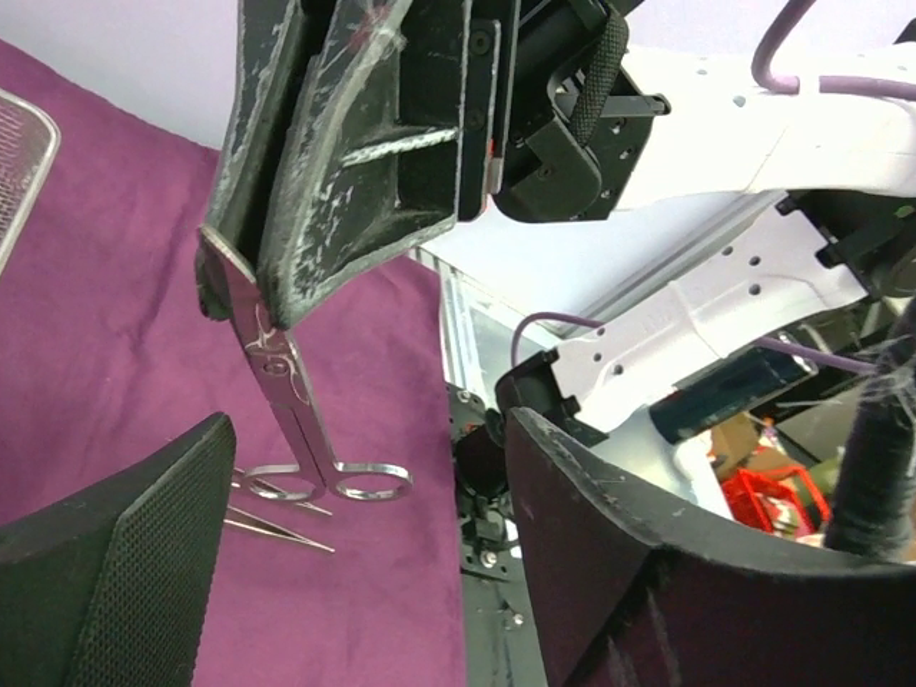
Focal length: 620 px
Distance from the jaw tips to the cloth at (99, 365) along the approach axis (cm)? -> Still 17.6 cm.
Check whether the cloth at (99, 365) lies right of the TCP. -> nope
